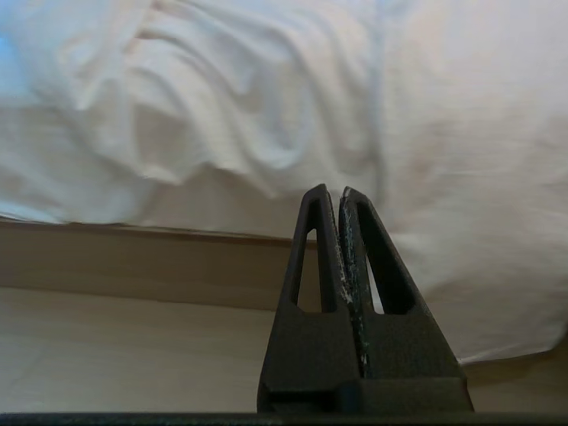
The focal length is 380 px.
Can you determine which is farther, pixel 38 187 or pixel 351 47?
pixel 38 187

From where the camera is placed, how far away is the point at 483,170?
394 millimetres

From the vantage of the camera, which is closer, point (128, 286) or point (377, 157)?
point (377, 157)

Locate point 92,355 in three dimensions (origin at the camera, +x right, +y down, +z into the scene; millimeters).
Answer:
(-423, 315, 871)

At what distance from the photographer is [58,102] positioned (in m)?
0.529

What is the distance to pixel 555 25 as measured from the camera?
43.1cm

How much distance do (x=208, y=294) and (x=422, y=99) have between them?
0.698 m

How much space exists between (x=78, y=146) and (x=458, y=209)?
0.593 metres

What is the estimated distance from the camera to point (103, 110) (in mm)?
510

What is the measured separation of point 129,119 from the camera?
20.06 inches

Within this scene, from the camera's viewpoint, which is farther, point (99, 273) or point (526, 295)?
point (99, 273)

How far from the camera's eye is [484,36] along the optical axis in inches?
16.72

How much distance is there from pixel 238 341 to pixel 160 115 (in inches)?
21.87

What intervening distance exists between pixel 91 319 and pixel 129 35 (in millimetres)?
697

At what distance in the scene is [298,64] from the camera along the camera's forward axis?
1.488 ft

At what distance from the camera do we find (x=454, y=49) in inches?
16.39

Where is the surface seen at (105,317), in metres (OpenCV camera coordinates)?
(-0.431, 0.253, 0.952)

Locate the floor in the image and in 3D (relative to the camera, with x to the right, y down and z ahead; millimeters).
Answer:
[514,385], at (468, 350, 735)
